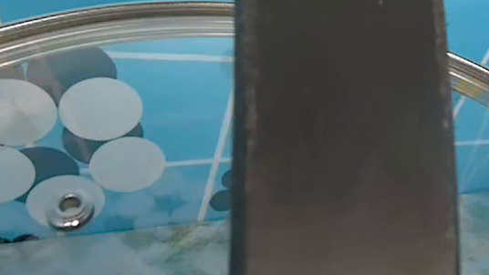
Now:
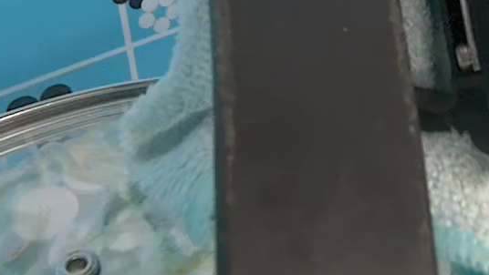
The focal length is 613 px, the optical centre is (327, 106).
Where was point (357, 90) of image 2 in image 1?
moved
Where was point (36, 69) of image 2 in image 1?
hidden
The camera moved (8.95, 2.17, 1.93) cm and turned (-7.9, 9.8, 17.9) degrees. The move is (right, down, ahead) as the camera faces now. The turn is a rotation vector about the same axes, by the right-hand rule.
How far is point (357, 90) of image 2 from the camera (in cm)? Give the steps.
In image 1: it moved, so can't triangulate
Depth by eye ≈ 9.6 cm
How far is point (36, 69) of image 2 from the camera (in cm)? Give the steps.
In image 1: hidden, so can't triangulate
Depth by eye ≈ 48.4 cm
